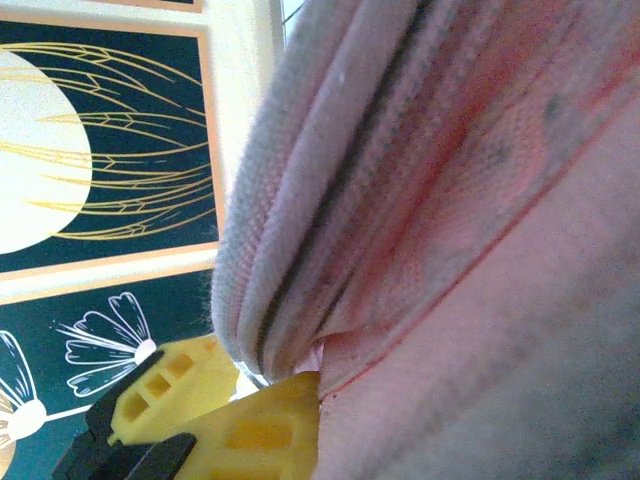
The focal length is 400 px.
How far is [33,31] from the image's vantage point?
0.49 metres

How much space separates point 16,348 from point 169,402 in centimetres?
50.9

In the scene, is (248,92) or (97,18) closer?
(97,18)

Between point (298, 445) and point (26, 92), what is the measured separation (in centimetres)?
61.2

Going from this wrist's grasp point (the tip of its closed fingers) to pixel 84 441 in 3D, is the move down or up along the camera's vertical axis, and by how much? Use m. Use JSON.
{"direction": "down", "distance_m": 0.043}

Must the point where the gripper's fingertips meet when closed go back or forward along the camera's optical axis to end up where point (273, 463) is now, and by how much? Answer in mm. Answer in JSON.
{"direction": "back", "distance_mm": 35}

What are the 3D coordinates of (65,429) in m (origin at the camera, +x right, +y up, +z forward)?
(-0.368, -0.268, 0.566)

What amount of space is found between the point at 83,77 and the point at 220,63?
0.19 m

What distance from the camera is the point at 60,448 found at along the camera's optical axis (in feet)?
1.85

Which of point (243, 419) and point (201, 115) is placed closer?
point (243, 419)

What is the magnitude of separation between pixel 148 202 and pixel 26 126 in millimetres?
172

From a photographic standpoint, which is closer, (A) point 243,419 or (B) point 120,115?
(A) point 243,419

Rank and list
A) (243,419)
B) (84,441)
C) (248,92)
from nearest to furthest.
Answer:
(243,419), (84,441), (248,92)

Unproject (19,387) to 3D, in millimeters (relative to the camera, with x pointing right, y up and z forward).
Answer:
(-409, -195, 533)

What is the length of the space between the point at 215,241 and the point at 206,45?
0.971ft

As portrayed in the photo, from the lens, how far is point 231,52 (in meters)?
0.60

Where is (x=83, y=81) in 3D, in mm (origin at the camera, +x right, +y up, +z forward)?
(-315, 217, 521)

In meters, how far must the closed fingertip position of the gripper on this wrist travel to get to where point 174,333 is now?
0.59

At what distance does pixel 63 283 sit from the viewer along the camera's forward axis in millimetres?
545

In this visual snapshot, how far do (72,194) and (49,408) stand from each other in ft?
1.00

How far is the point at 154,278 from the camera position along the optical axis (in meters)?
0.60

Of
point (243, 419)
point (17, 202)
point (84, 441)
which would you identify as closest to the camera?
point (243, 419)

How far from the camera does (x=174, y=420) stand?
0.16m

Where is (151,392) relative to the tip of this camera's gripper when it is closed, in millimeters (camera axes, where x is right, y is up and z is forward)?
(-72, -27, 70)

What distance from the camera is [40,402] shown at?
54.7cm

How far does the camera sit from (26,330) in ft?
1.74

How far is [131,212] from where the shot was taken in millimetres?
572
